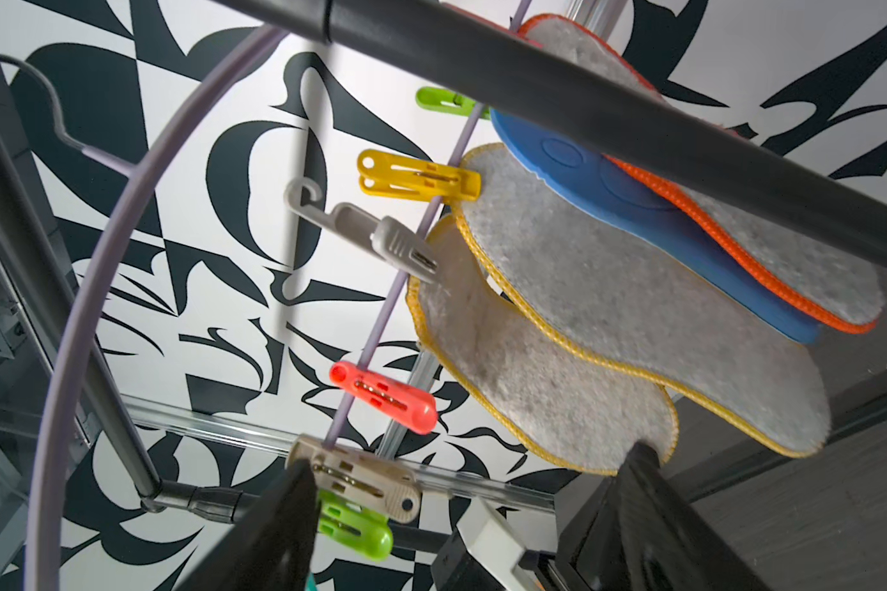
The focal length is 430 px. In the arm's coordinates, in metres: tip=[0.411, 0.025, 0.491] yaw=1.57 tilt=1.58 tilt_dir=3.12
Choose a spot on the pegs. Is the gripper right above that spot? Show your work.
Pegs: at (415, 182)
Spot straight below the gripper: (617, 516)
Gap right in the image ~ 0.014 m, ignoring height (the point only appears left of the landing spot because of the viewpoint)
Gap up in the image ~ 0.115 m
Image right, in the arm's axes = (cos(yaw), sin(yaw)) = (cos(1.57), sin(1.57)) = (0.001, 1.000)
Image up, in the arm's axes = (-sin(yaw), cos(yaw)) = (-1.000, 0.001)
Move = gap right * image right + gap up * image up = 0.014 * (0.001, 1.000) + 0.115 * (-1.000, 0.001) = (-0.115, 0.014) m
Target = tip + move = (0.411, 0.025) + (-0.115, 0.014) = (0.296, 0.039) m
Length of the move = sqrt((-0.115)**2 + 0.014**2) = 0.116 m
Lined up (within 0.02 m)? 0.116 >= 0.02, so no
